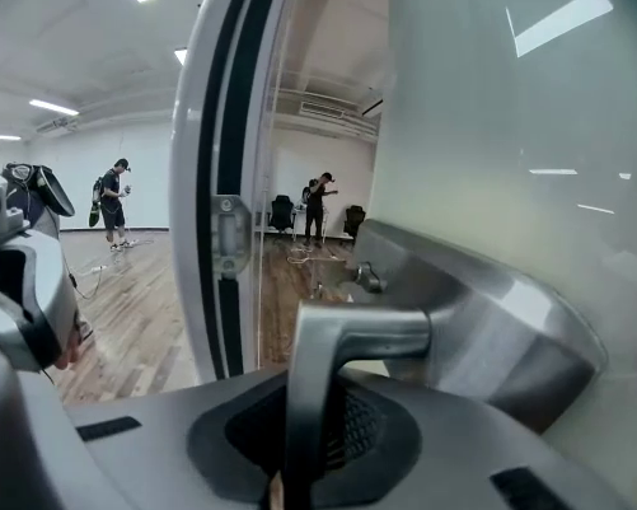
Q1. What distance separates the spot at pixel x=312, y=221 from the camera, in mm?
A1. 4741 millimeters

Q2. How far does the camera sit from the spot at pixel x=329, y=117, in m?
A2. 4.053 meters

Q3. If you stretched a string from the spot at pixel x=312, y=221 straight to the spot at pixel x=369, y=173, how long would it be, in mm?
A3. 2343 millimeters

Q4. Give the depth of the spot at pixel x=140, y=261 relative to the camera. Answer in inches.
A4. 96.7 inches

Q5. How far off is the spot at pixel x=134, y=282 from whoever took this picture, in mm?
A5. 1861 millimeters

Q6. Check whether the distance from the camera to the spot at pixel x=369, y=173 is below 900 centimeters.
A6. Yes

